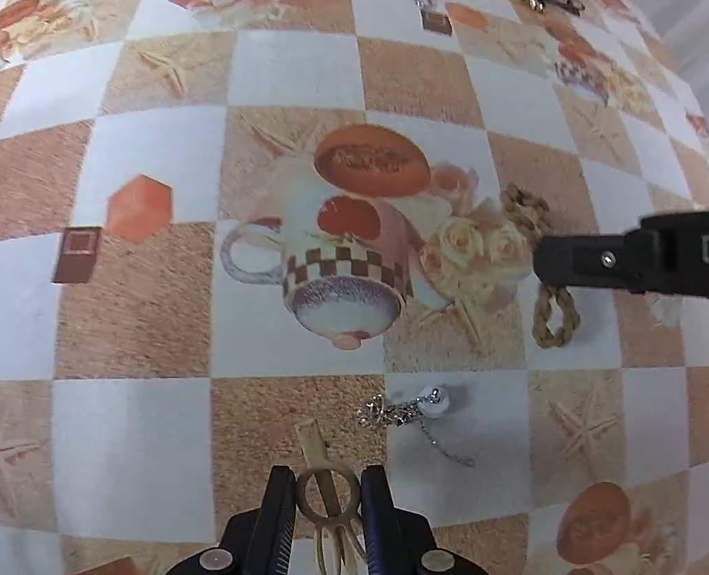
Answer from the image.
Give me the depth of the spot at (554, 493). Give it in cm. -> About 16.2 centimeters
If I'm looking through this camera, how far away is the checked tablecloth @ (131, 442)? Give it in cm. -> About 13.5 centimeters
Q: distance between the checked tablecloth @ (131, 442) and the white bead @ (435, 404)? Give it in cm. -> About 11.9 centimeters
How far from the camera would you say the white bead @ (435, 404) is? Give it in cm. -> About 16.2 centimeters
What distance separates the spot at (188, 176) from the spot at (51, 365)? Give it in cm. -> About 9.7 centimeters
